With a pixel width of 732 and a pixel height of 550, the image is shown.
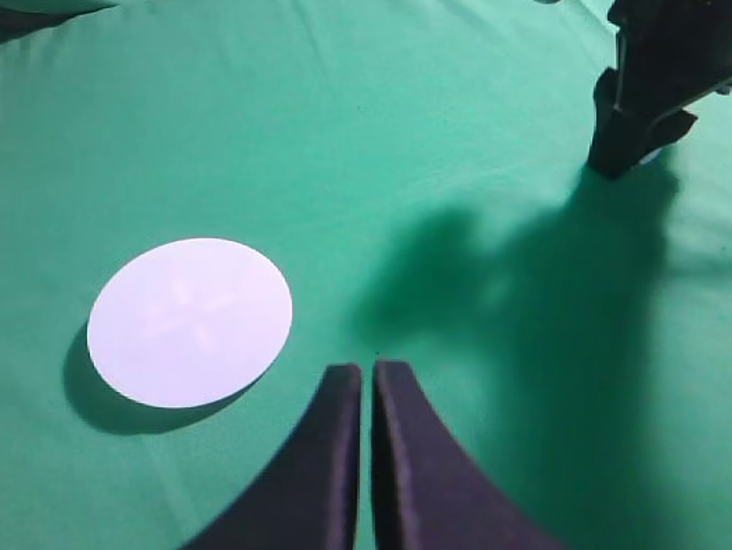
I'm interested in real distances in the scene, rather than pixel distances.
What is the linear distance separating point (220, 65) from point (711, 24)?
389mm

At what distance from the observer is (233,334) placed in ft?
1.298

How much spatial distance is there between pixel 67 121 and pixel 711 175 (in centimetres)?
48.0

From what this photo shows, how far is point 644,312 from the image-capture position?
0.378 meters

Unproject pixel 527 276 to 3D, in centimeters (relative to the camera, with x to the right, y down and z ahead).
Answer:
(9.5, 0.1, 40.1)

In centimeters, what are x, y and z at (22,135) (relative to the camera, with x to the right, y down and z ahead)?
(-27.7, -11.3, 54.4)

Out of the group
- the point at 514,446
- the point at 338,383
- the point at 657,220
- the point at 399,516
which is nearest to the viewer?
the point at 399,516

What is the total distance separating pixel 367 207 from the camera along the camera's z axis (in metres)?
0.451

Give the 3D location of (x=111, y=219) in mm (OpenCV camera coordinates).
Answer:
(-177, -39, 472)

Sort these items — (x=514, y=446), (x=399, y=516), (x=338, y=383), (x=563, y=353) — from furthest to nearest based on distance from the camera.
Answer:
(x=563, y=353)
(x=514, y=446)
(x=338, y=383)
(x=399, y=516)

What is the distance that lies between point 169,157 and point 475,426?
0.304 m

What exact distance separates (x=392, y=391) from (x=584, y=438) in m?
0.263

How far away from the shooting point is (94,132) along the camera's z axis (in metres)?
0.536

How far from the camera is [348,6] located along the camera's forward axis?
60.3 cm

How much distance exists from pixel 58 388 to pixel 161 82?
0.286 metres

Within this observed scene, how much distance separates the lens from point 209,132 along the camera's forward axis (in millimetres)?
519

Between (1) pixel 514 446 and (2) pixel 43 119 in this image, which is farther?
(2) pixel 43 119

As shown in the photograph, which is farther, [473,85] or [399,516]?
[473,85]

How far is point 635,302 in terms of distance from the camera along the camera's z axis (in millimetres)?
382

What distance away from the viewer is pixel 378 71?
54.0 cm

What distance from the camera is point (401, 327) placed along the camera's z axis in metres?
0.391

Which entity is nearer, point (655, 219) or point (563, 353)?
point (563, 353)

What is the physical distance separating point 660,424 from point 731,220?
0.471 ft
